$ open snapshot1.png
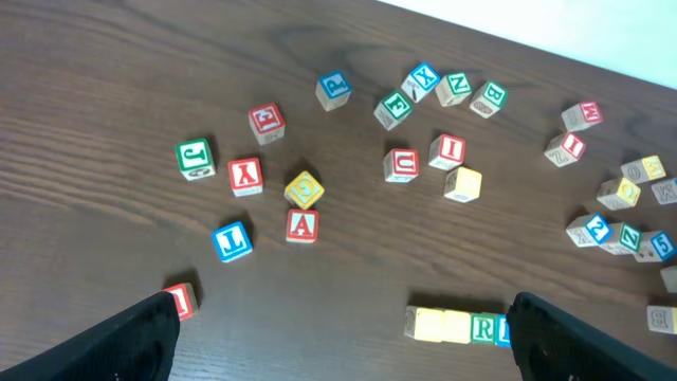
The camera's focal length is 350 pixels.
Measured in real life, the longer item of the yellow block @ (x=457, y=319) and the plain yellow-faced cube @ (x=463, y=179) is the plain yellow-faced cube.
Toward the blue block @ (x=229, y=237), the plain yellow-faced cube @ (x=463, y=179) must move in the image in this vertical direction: down.
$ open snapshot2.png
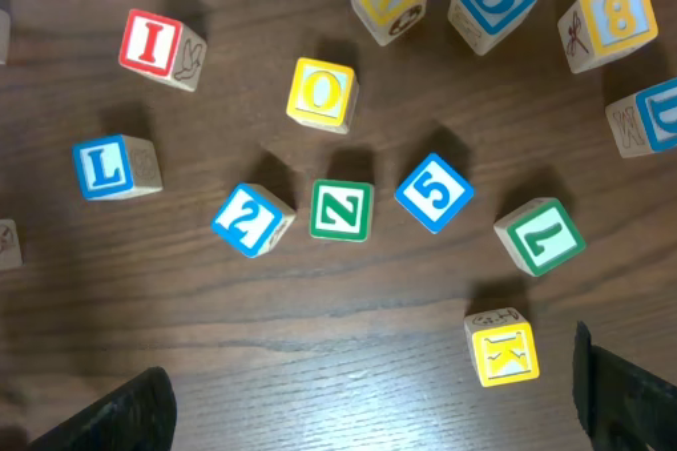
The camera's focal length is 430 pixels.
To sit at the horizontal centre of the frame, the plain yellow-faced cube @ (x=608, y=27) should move left.
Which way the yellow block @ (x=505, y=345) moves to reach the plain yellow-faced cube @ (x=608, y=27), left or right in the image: right.
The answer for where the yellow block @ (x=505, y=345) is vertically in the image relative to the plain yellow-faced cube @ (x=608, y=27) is down.
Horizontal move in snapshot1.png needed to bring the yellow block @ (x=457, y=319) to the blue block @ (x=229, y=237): left.
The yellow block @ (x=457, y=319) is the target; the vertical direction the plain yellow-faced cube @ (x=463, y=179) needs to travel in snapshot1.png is down.
